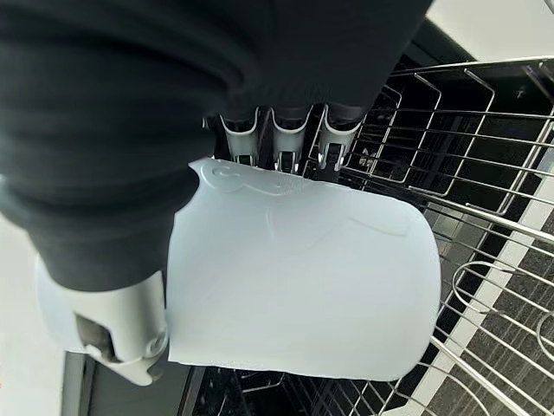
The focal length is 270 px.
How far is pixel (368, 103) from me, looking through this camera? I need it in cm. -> 8.8 cm
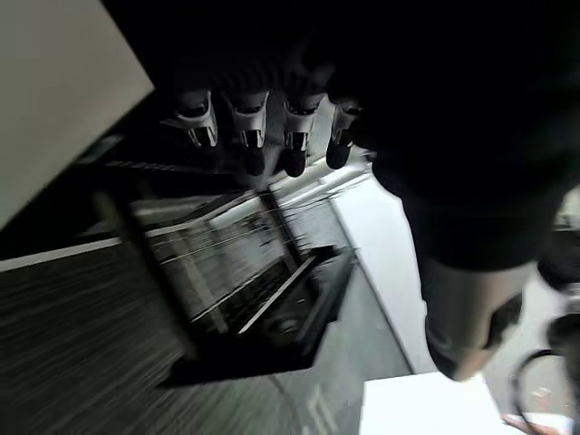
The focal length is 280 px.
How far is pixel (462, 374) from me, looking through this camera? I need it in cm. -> 12.9 cm
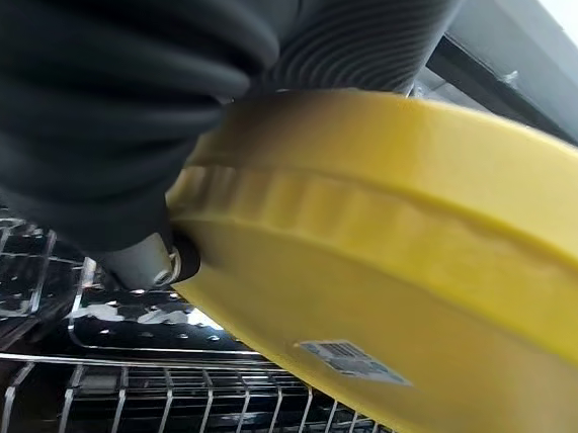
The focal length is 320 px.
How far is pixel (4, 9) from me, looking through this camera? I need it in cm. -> 4.1 cm
